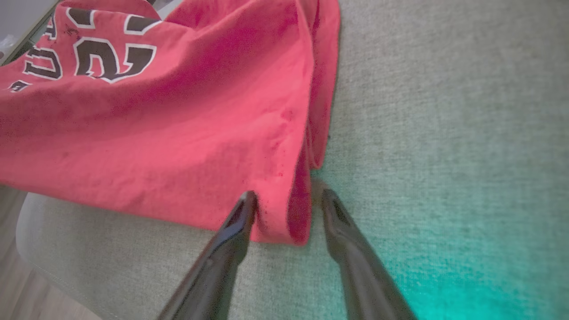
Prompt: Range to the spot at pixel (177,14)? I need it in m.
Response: Estimated at 0.203 m.

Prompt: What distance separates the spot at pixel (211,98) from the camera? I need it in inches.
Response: It's about 6.6 in away.

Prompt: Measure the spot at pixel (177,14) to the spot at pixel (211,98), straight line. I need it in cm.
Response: About 10.8 cm.

